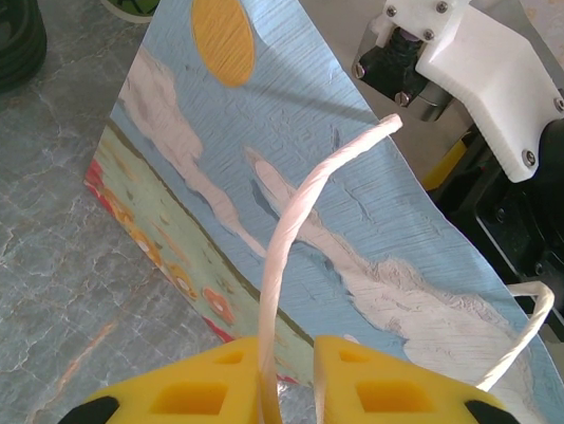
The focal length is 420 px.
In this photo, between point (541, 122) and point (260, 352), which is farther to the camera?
point (541, 122)

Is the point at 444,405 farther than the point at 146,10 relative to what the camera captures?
No

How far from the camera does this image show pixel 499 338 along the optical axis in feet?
0.453

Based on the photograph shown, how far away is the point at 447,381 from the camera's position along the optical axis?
0.229 feet

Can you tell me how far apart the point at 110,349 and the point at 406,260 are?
0.826 feet

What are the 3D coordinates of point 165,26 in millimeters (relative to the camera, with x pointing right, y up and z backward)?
(-43, 68, -150)

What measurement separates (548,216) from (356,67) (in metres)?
0.084

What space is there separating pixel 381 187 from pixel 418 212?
13mm

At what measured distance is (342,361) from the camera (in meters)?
0.078

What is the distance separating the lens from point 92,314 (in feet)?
1.004

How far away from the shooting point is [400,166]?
12.0cm

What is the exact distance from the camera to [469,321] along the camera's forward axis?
0.463 ft

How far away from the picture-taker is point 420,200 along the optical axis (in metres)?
0.123

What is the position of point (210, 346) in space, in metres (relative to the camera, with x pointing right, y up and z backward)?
(-0.059, -0.110, -0.345)

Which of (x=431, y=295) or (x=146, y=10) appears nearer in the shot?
(x=431, y=295)

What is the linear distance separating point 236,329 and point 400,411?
248 mm

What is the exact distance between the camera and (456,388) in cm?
6.7

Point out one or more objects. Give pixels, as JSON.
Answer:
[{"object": "bag", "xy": [269, 126]}]
